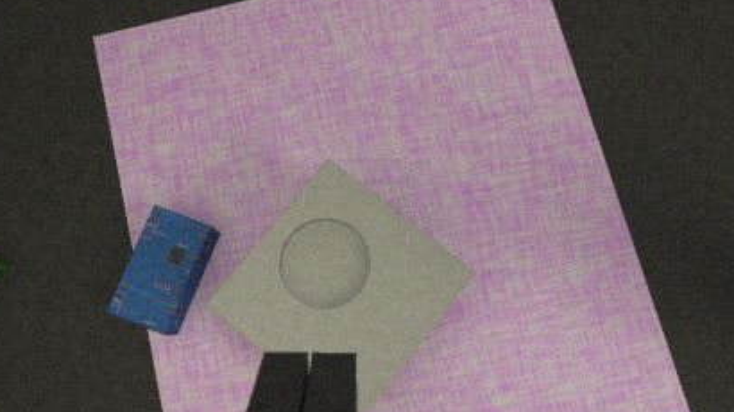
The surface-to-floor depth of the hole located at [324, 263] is 0.6 cm.
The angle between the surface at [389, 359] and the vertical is 90°.
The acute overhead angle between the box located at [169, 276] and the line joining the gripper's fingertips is 69°.
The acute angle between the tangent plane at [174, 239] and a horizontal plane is 0°.
